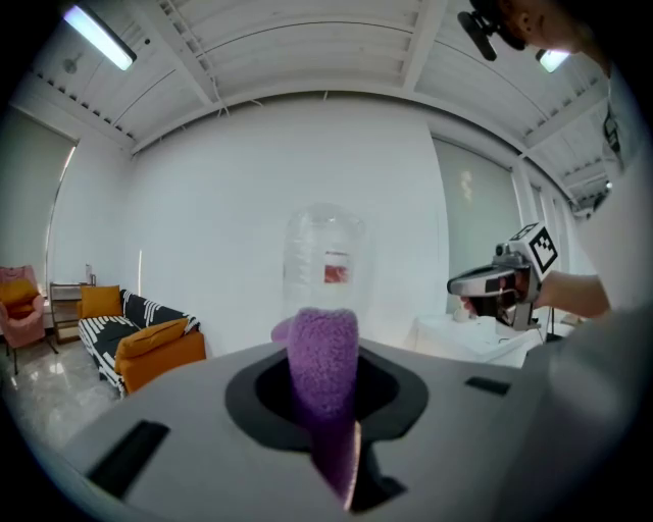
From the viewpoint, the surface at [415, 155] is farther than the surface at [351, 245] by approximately 43.0 cm.
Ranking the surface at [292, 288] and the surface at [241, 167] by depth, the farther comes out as the surface at [241, 167].
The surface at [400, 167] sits 97.7 cm from the camera.
